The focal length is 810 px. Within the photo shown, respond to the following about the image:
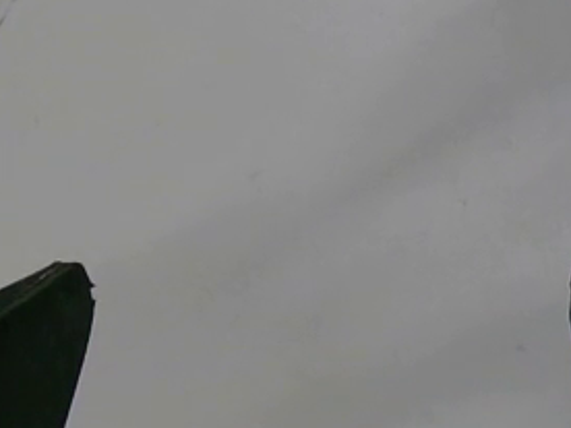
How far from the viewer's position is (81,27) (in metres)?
0.517

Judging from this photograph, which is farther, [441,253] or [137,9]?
[137,9]

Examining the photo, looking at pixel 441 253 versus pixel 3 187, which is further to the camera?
pixel 3 187

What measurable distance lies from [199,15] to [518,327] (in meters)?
0.257

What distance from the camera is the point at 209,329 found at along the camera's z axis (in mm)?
412

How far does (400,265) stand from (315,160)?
2.86 inches

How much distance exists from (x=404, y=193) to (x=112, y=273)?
0.173m

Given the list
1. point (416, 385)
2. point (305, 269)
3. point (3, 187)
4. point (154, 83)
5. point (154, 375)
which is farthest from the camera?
point (3, 187)

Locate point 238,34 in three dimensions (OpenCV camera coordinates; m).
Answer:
(-0.025, -0.100, 0.451)

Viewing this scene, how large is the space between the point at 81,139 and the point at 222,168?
107 mm

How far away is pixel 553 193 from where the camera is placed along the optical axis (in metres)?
0.340

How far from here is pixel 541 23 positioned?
1.187 feet

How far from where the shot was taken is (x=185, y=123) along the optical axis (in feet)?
1.490

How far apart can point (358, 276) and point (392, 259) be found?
0.059 feet

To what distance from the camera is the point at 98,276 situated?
1.502 feet

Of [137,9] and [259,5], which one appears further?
[137,9]

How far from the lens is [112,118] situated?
48.3cm

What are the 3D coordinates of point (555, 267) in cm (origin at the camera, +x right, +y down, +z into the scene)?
(11.3, 2.3, 33.2)

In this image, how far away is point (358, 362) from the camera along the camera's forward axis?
1.203ft

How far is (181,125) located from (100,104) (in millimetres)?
66

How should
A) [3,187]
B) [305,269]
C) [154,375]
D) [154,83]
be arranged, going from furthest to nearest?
[3,187], [154,83], [154,375], [305,269]

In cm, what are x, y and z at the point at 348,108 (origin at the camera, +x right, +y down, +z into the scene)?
(3.2, -5.3, 40.3)

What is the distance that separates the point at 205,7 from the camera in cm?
46.8
